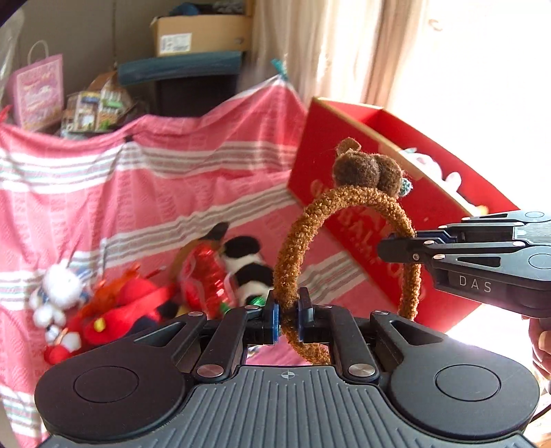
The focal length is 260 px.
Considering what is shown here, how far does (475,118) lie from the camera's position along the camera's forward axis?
2.060ft

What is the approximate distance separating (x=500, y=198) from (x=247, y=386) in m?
0.608

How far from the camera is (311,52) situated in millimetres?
548

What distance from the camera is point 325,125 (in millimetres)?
480

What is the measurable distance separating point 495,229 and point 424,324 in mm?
321

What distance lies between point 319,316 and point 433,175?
12.92 inches

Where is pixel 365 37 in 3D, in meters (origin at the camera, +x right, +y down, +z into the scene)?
(0.235, -0.584, 0.574)

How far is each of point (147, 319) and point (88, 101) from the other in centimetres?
66.7

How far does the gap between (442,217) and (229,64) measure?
639mm

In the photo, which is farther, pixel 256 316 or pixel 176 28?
pixel 176 28

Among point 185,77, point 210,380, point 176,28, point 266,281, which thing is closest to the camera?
point 210,380

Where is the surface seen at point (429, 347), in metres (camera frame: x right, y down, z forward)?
(0.044, 0.035, 0.065)

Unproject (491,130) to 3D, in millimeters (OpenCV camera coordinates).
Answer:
(677, -343, 599)

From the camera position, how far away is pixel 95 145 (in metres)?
0.454

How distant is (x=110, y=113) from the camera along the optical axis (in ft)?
1.914

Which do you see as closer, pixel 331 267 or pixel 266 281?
pixel 266 281

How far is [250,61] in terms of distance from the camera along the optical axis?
24.05 inches

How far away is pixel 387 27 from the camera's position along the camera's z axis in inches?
24.38

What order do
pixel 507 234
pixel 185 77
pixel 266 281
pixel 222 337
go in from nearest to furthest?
pixel 222 337 → pixel 507 234 → pixel 266 281 → pixel 185 77

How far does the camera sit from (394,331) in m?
0.078

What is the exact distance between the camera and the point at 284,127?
687 mm

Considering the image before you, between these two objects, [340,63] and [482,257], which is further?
[340,63]

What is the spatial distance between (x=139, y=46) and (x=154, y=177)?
0.621m
